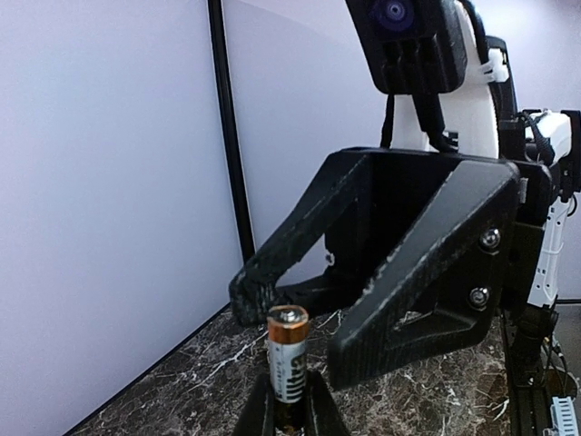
Looking at this photo, would you say the point at [269, 248] is nearer to the camera than the point at [336, 91]?
Options: Yes | No
Yes
Estimate the camera's range to the point at [65, 307].
Options: 153 mm | 322 mm | 467 mm | 222 mm
467 mm
Please report the distance between the lens and the point at [494, 282].
Options: 88 mm | 137 mm
88 mm
Along the viewing direction, how far away is the point at [150, 195]?
Options: 312 mm | 656 mm
656 mm
Who's farther from the camera here, the point at [432, 49] or the point at [26, 173]?
Options: the point at [26, 173] | the point at [432, 49]
the point at [26, 173]
Not the pixel distance, the real one: how far is the point at [26, 173] from the point at [494, 282]?
Options: 283 mm | 606 mm
606 mm
